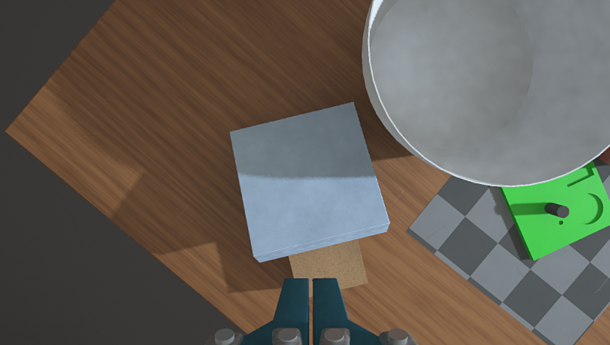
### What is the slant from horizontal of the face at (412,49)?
0°.

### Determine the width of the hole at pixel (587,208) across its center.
3.9 cm.

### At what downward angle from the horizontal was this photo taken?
85°.

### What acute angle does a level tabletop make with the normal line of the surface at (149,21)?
90°.

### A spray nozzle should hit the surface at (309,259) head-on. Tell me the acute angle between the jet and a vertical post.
0°.

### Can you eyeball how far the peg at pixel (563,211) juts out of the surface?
2.8 cm.

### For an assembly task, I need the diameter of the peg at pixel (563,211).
1.5 cm.

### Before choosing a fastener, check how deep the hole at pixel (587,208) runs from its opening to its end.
0.3 cm.

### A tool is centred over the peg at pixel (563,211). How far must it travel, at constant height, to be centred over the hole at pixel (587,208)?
4.7 cm.

